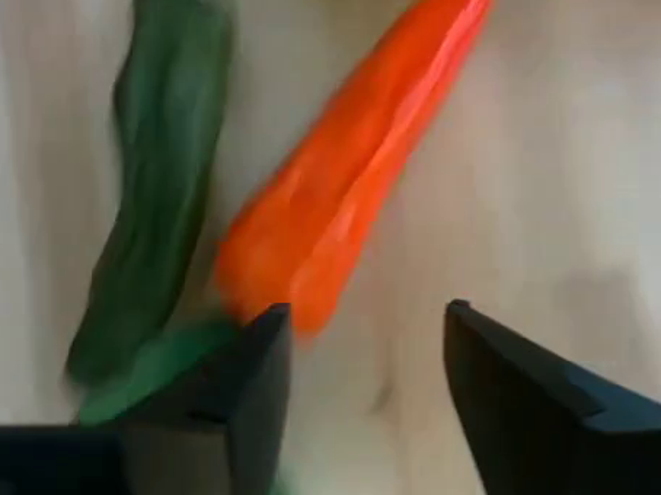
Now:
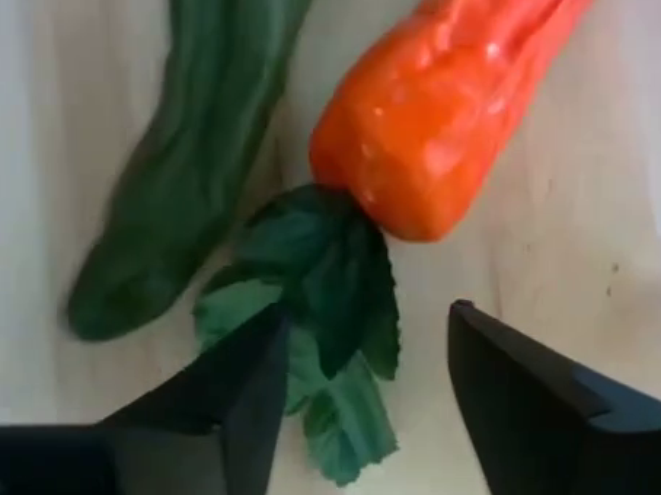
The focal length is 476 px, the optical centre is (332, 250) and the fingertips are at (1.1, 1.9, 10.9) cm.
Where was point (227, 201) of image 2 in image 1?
[174, 284]
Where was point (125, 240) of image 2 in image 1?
[106, 311]
